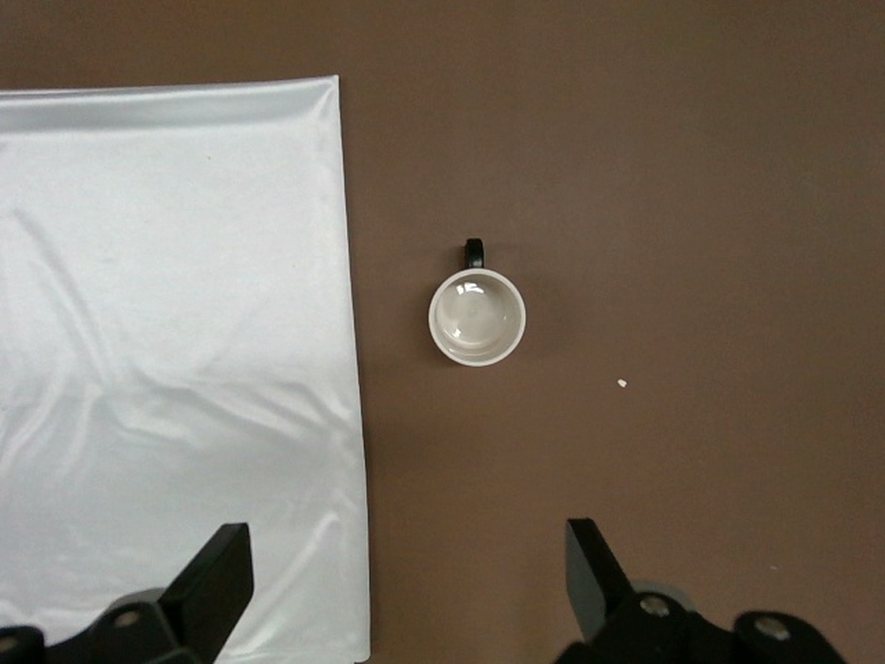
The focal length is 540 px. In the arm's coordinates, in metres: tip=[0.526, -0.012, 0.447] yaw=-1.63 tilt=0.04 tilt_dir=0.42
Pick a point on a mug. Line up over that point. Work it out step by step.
Mug: pixel (477, 316)
Spot straight below the gripper: (439, 353)
Error right in the image ≈ 0.044 m
Error up in the image ≈ 0.043 m
Image right, in the arm's axes = (cos(yaw), sin(yaw)) = (cos(-1.63), sin(-1.63)) = (-0.059, -0.998)
Image up, in the arm's axes = (-sin(yaw), cos(yaw)) = (0.998, -0.059)
Move = error right × image right + error up × image up = 0.044 × (-0.059, -0.998) + 0.043 × (0.998, -0.059) = (0.040, -0.046) m
Goal = tip + move = (0.526, -0.012) + (0.040, -0.046) = (0.566, -0.058) m
Distance to move = √(0.040² + (-0.046)²) = 0.061 m
Lined up before moving (within 0.02 m)? 0.061 ≥ 0.02, so no
